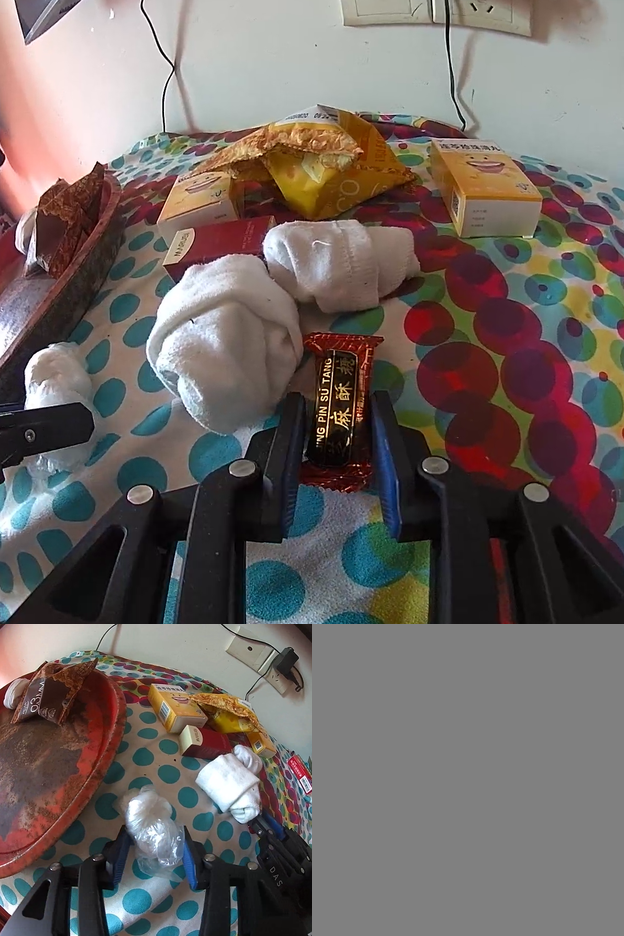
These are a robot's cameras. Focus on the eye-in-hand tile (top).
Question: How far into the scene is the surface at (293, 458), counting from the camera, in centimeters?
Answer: It's about 8.6cm away.

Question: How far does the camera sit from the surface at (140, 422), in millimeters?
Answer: It's 143mm away.

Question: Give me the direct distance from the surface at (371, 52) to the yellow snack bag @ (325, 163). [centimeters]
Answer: Approximately 20.2cm.

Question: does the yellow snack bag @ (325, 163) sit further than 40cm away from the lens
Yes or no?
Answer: No

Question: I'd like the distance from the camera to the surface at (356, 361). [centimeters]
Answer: About 12.2cm from the camera.

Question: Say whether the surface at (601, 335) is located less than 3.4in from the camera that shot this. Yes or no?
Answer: No

